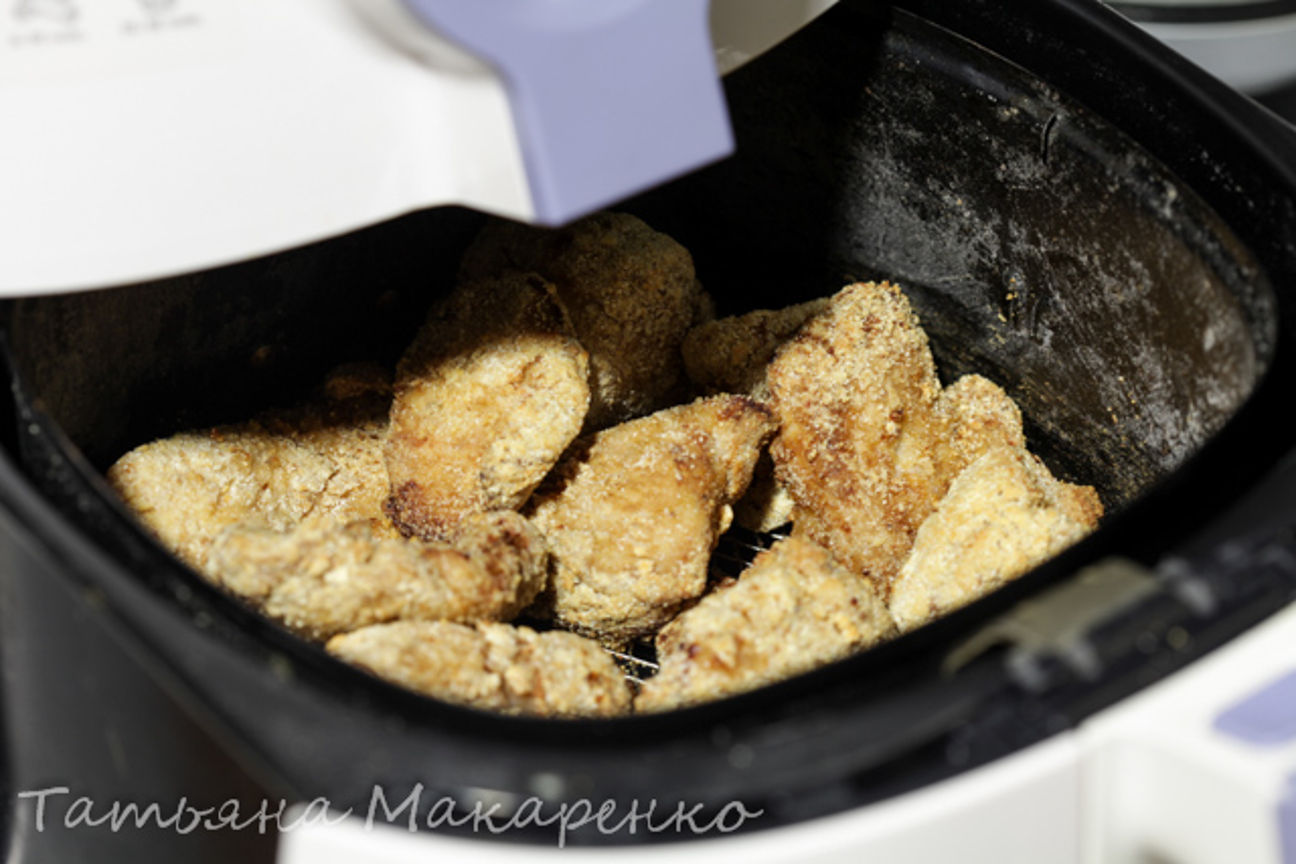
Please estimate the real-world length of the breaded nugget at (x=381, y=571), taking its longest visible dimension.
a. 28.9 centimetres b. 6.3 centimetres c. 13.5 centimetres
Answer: b. 6.3 centimetres
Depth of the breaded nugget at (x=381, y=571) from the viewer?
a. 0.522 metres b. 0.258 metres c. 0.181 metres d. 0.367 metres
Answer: d. 0.367 metres
